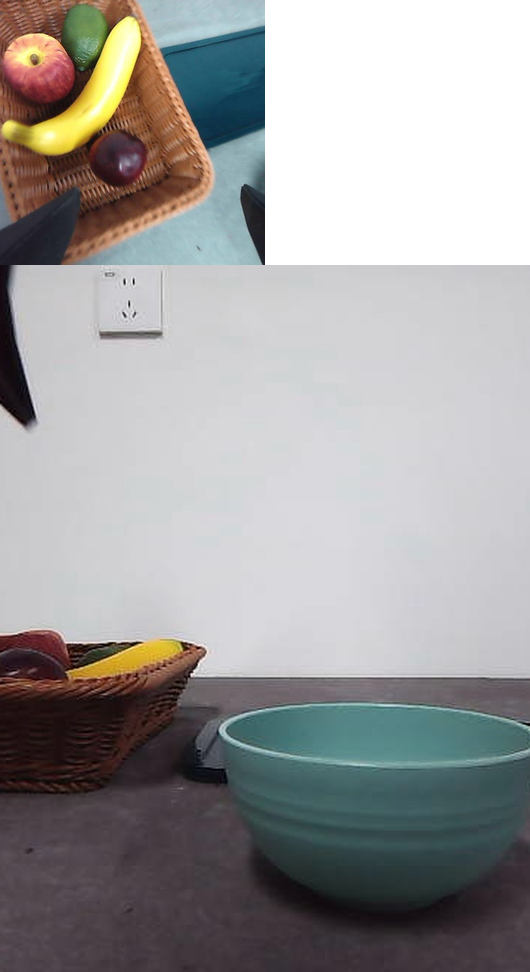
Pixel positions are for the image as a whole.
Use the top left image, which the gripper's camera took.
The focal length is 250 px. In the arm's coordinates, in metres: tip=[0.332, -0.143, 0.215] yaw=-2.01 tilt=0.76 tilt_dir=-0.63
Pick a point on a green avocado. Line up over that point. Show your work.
Green avocado: pixel (84, 34)
Going straight down, the gripper lands at: (138, 213)
Offset right in the image ≈ -0.069 m
Offset up in the image ≈ 0.195 m
Image right, in the arm's axes = (cos(yaw), sin(yaw)) = (cos(-2.01), sin(-2.01)) = (-0.425, -0.905)
Image up, in the arm's axes = (-sin(yaw), cos(yaw)) = (0.905, -0.425)
Move = offset right × image right + offset up × image up = -0.069 × (-0.425, -0.905) + 0.195 × (0.905, -0.425) = (0.206, -0.020) m
Goal = tip + move = (0.332, -0.143) + (0.206, -0.020) = (0.538, -0.163) m
Length of the move = √(0.206² + (-0.020)²) = 0.207 m
Lined up to begin with (within 0.02 m)? 0.207 ≥ 0.02, so no
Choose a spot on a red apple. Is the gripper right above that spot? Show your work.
Red apple: pixel (37, 67)
Going straight down, the gripper lands at: (138, 213)
Offset right in the image ≈ -0.107 m
Offset up in the image ≈ 0.136 m
Image right, in the arm's axes = (cos(yaw), sin(yaw)) = (cos(-2.01), sin(-2.01)) = (-0.425, -0.905)
Image up, in the arm's axes = (-sin(yaw), cos(yaw)) = (0.905, -0.425)
Move = offset right × image right + offset up × image up = -0.107 × (-0.425, -0.905) + 0.136 × (0.905, -0.425) = (0.169, 0.039) m
Goal = tip + move = (0.332, -0.143) + (0.169, 0.039) = (0.501, -0.104) m
Length of the move = √(0.169² + 0.039²) = 0.173 m
Lined up (within 0.02 m)? 0.173 ≥ 0.02, so no
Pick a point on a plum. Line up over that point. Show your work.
Plum: pixel (118, 157)
Going straight down, the gripper lands at: (138, 213)
Offset right in the image ≈ -0.023 m
Offset up in the image ≈ 0.051 m
Image right, in the arm's axes = (cos(yaw), sin(yaw)) = (cos(-2.01), sin(-2.01)) = (-0.425, -0.905)
Image up, in the arm's axes = (-sin(yaw), cos(yaw)) = (0.905, -0.425)
Move = offset right × image right + offset up × image up = -0.023 × (-0.425, -0.905) + 0.051 × (0.905, -0.425) = (0.056, -0.001) m
Goal = tip + move = (0.332, -0.143) + (0.056, -0.001) = (0.388, -0.144) m
Length of the move = √(0.056² + (-0.001)²) = 0.056 m
Lined up to begin with (within 0.02 m)? 0.056 ≥ 0.02, so no
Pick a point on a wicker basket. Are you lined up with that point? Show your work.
Wicker basket: pixel (171, 138)
Going straight down, the gripper lands at: (138, 213)
Offset right in the image ≈ 0.039 m
Offset up in the image ≈ 0.087 m
Image right, in the arm's axes = (cos(yaw), sin(yaw)) = (cos(-2.01), sin(-2.01)) = (-0.425, -0.905)
Image up, in the arm's axes = (-sin(yaw), cos(yaw)) = (0.905, -0.425)
Move = offset right × image right + offset up × image up = 0.039 × (-0.425, -0.905) + 0.087 × (0.905, -0.425) = (0.062, -0.072) m
Goal = tip + move = (0.332, -0.143) + (0.062, -0.072) = (0.394, -0.215) m
Length of the move = √(0.062² + (-0.072)²) = 0.095 m
Lined up (within 0.02 m)? 0.095 ≥ 0.02, so no
